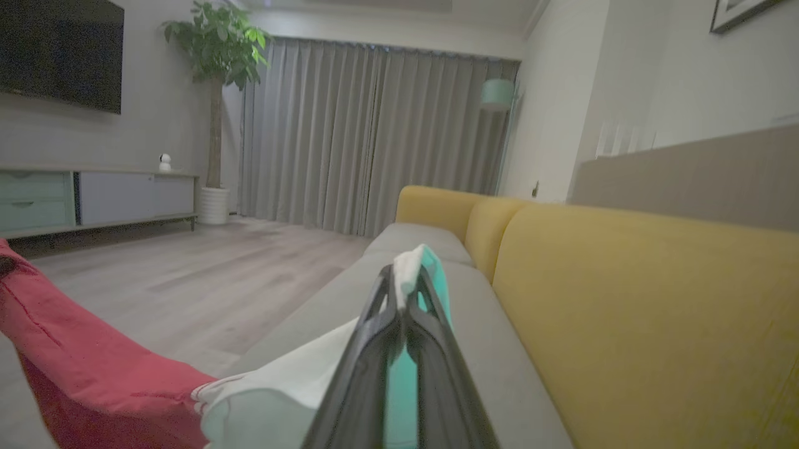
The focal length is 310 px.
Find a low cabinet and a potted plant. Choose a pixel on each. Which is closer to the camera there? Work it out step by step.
Low cabinet: pixel (93, 196), depth ≈ 176.5 cm
Potted plant: pixel (216, 55), depth ≈ 264.0 cm
Depths: 176.5 < 264.0
Answer: low cabinet
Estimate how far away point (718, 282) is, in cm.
32.4
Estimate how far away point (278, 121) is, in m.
3.49
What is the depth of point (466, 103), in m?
3.23
